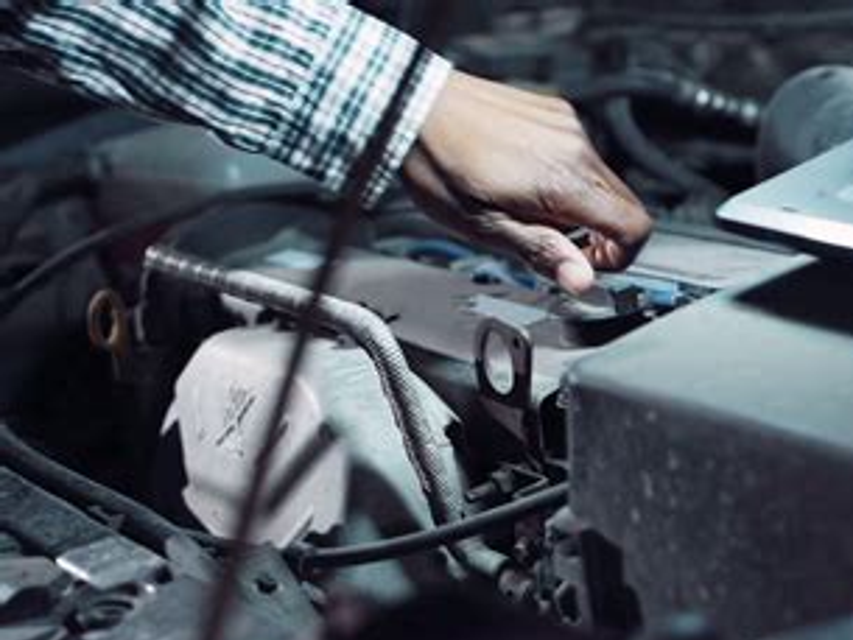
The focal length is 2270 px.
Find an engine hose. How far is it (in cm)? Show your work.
Location: (390, 375)
Edges: (155, 247), (504, 557)
Size in pixels = sqrt((504 - 155)^2 + (557 - 247)^2) = 467 px
Real size ≈ 21.4 cm
Depth = focal length * real size / size in pixels = 2270 * 21.4 / 467 = 104.0 cm
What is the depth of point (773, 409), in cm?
81.4
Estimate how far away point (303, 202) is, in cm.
133.4
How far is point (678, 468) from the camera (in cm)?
83.1
